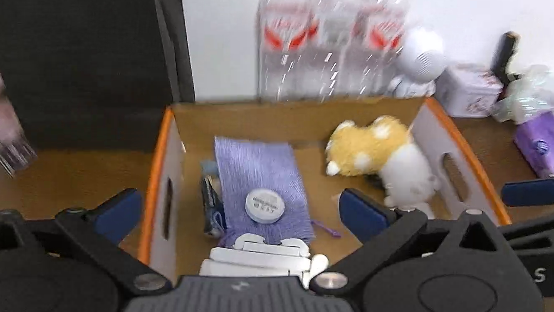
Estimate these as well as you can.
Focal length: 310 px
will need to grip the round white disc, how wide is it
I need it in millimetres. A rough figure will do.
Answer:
about 42 mm
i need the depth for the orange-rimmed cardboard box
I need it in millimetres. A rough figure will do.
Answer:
about 288 mm
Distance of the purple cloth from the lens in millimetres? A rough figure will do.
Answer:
about 354 mm
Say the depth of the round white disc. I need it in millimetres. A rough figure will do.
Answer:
about 310 mm
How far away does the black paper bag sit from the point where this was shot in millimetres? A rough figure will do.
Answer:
about 289 mm
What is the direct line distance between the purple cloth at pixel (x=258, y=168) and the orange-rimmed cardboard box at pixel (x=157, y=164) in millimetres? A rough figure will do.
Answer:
about 121 mm
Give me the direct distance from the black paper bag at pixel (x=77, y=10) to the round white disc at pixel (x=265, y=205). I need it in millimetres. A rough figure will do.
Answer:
about 288 mm
